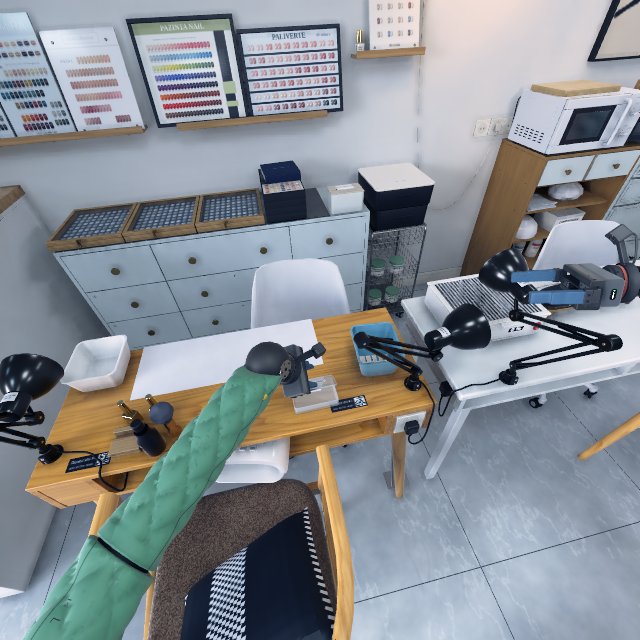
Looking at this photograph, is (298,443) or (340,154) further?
(340,154)

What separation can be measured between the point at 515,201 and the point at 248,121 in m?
1.497

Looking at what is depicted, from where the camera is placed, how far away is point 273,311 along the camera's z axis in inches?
55.50

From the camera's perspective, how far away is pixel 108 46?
4.041ft

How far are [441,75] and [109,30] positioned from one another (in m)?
1.444

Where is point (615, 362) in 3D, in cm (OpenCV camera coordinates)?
(88.3, 12.7, 94.2)

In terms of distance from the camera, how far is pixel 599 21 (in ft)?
5.006

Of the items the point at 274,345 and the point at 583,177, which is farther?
the point at 583,177

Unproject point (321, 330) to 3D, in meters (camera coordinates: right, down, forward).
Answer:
(0.005, 0.035, 1.061)

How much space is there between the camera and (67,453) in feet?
2.578

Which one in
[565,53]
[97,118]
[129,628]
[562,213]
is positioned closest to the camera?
[129,628]

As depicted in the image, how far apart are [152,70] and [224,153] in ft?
1.318

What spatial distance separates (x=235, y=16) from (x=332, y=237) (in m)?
0.952

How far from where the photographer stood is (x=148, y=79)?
4.270 feet

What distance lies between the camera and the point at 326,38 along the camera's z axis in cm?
135.0

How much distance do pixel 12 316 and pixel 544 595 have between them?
7.617 ft

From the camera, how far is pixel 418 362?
6.187 feet

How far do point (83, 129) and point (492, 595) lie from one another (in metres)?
2.416

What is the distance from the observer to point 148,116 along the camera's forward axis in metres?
1.420

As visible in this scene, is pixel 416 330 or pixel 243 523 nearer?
pixel 243 523

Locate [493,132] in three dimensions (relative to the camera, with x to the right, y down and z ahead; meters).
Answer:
(0.975, -1.053, 1.772)

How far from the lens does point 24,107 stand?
1.267 metres

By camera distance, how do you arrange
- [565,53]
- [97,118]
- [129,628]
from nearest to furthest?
[129,628] → [97,118] → [565,53]
